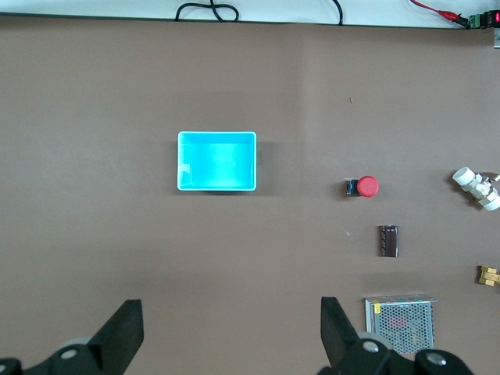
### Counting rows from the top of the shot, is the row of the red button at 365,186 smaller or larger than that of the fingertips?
smaller

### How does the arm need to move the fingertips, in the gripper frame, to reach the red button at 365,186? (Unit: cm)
21.5 cm right; 3.6 cm up; 39.0 cm forward

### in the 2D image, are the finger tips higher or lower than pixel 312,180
lower

